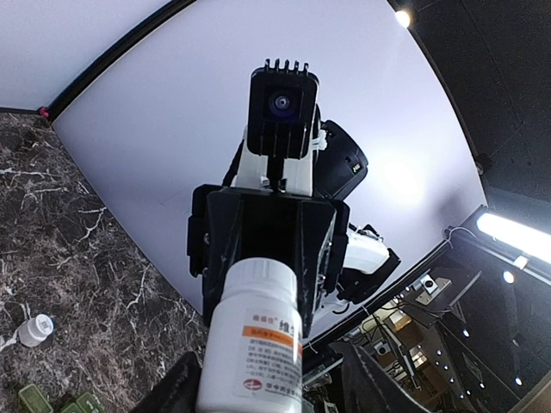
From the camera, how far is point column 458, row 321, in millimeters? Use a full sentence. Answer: The depth of point column 458, row 321 is 4364 mm.
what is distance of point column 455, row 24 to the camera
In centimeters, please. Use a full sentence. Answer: Point column 455, row 24 lies at roughly 208.4 cm from the camera.
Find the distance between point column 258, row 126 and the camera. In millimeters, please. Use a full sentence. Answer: The z-distance from the camera to point column 258, row 126 is 156 mm.
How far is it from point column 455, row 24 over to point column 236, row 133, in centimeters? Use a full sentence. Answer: The Euclidean distance from point column 455, row 24 to point column 236, row 133 measures 283.9 cm.
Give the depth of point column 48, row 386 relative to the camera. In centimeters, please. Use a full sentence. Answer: The estimated depth of point column 48, row 386 from the camera is 23.6 cm.
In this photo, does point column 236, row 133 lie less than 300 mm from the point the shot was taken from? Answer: No
